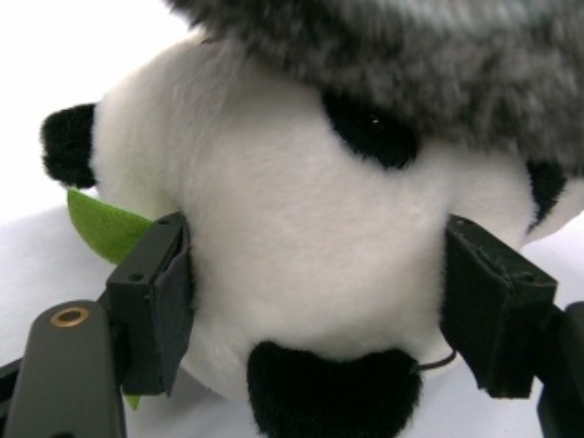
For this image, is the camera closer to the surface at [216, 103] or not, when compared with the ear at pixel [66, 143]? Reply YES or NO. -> YES
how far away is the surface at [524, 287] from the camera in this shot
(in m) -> It's roughly 0.067 m from the lens.
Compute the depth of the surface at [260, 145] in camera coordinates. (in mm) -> I'd say 98 mm.
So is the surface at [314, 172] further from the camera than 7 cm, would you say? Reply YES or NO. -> YES
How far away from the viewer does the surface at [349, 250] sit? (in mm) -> Depth: 96 mm.
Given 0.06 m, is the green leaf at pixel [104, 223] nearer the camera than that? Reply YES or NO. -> NO
